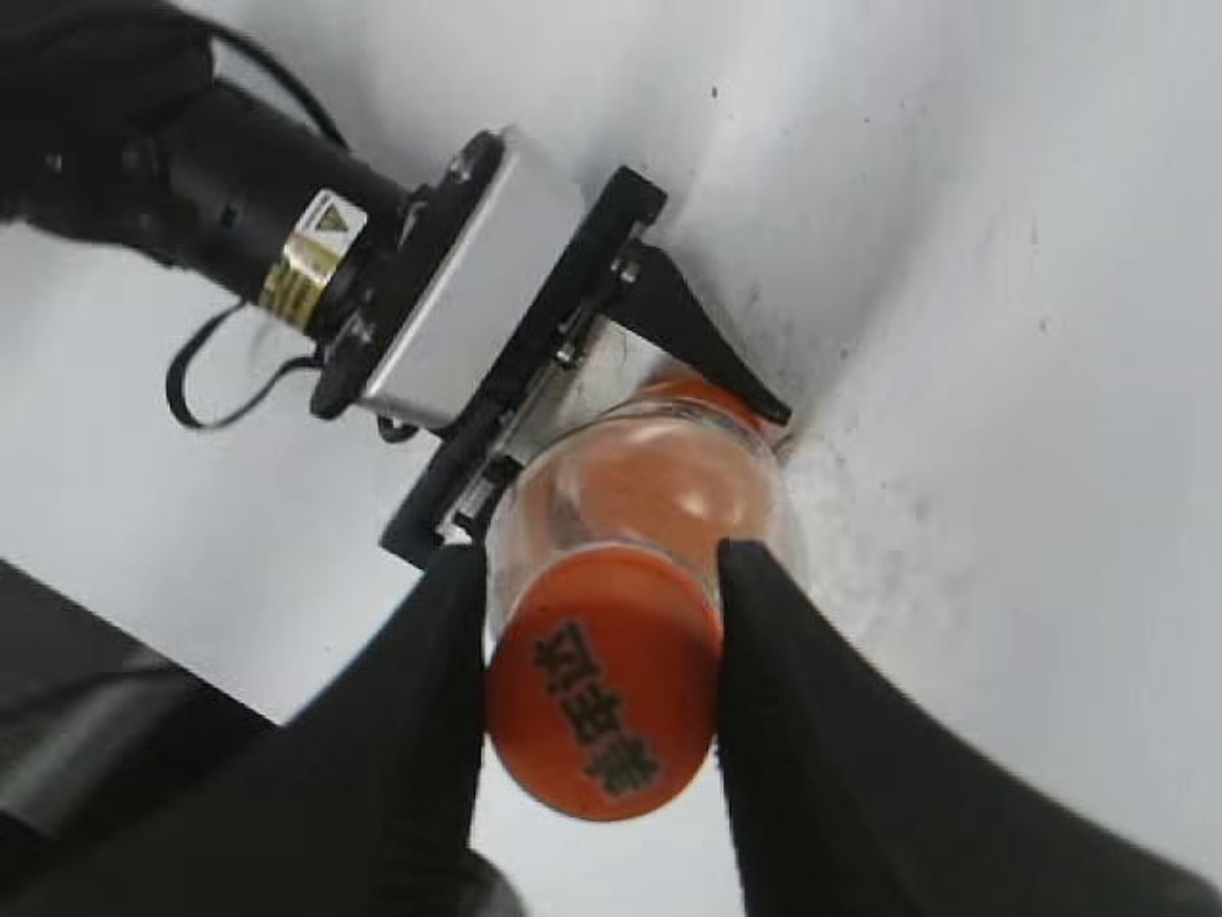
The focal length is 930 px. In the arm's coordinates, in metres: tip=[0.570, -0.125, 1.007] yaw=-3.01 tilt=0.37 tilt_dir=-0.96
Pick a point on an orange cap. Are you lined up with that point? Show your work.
Orange cap: pixel (610, 703)
Going straight down, the gripper lands at: (606, 620)
Offset right in the picture ~ 0.004 m
Offset up in the picture ~ -0.003 m
Picture right, in the arm's axes = (cos(yaw), sin(yaw)) = (cos(-3.01), sin(-3.01)) = (-0.991, -0.131)
Picture up, in the arm's axes = (-sin(yaw), cos(yaw)) = (0.131, -0.991)
Move = offset right * picture right + offset up * picture up = 0.004 * (-0.991, -0.131) + (-0.003) * (0.131, -0.991) = (-0.004, 0.002) m
New position = tip + move = (0.570, -0.125) + (-0.004, 0.002) = (0.566, -0.123) m
Distance to move = sqrt((-0.004)**2 + 0.002**2) = 0.004 m
Lined up (within 0.02 m)? 0.004 < 0.02, so yes
